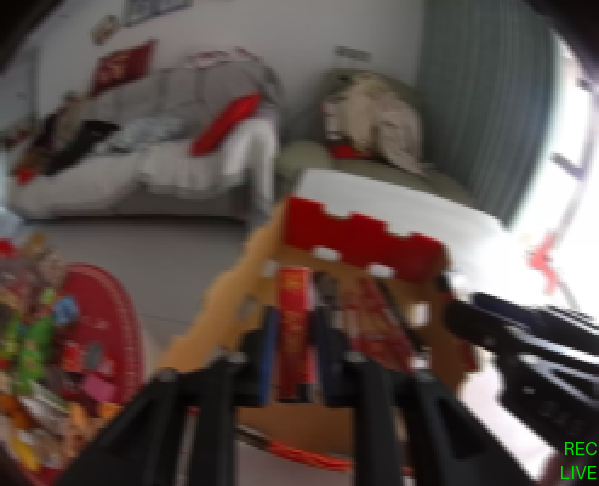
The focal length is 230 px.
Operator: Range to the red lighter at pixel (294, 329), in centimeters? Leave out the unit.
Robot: 10.8
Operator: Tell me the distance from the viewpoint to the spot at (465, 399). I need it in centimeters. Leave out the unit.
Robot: 18.4
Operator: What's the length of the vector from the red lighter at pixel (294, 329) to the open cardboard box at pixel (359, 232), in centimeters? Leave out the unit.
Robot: 22.5
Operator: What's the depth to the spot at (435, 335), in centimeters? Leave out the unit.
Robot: 22.1
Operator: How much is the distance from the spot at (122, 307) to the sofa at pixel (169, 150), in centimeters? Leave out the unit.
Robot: 81.4
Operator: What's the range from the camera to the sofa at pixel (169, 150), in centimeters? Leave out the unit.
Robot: 90.7
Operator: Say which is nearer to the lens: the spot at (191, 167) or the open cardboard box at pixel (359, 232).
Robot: open cardboard box at pixel (359, 232)
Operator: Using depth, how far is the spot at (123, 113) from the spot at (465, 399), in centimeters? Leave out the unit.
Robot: 209.4
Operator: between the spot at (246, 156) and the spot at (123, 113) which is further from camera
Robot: spot at (123, 113)
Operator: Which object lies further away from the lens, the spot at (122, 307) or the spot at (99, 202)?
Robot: spot at (99, 202)
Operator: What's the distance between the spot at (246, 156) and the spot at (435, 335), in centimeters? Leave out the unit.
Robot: 86.6
